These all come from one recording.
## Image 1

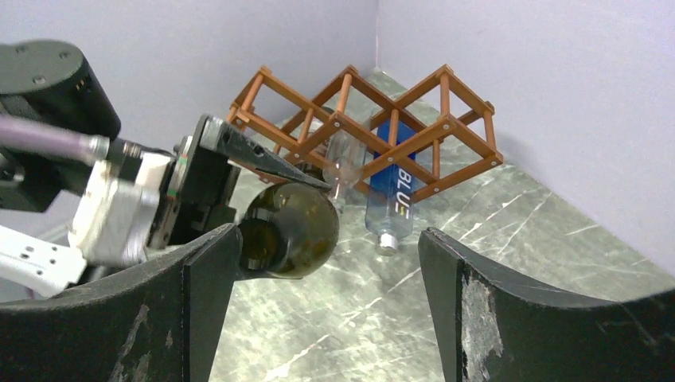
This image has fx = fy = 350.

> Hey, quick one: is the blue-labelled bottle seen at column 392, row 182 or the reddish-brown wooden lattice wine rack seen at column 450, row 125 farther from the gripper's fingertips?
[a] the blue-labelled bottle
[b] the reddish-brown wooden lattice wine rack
a
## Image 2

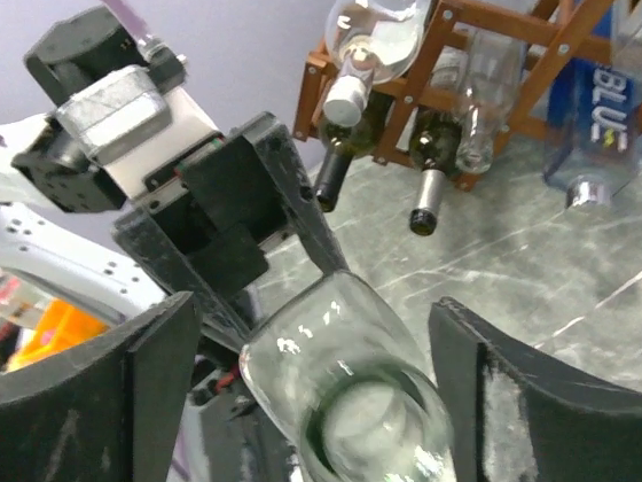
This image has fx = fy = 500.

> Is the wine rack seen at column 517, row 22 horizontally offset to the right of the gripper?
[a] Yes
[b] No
a
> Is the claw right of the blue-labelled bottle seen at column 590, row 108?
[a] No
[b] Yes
a
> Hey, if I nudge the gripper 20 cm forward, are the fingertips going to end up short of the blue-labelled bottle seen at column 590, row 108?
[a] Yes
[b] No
a
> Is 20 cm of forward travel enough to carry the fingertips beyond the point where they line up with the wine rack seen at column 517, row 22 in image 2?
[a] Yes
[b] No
b
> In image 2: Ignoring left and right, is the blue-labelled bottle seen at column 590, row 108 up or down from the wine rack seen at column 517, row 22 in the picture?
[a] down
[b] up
a
